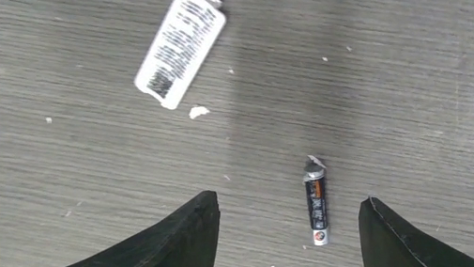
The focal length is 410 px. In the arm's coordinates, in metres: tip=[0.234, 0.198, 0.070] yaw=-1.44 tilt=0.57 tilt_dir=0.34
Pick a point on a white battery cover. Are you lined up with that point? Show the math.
White battery cover: at (180, 47)
Going straight down, the gripper lands at: (305, 153)
Error right in the picture ~ -0.058 m
Error up in the picture ~ 0.052 m
Picture right, in the arm's axes = (cos(yaw), sin(yaw)) = (cos(-1.44), sin(-1.44)) = (0.130, -0.991)
Picture up, in the arm's axes = (-sin(yaw), cos(yaw)) = (0.991, 0.130)
Move = error right * picture right + error up * picture up = -0.058 * (0.130, -0.991) + 0.052 * (0.991, 0.130) = (0.044, 0.064) m
Target = tip + move = (0.234, 0.198) + (0.044, 0.064) = (0.278, 0.262) m
Distance to move = sqrt(0.044**2 + 0.064**2) = 0.078 m
Lined up (within 0.02 m)? 0.078 >= 0.02, so no
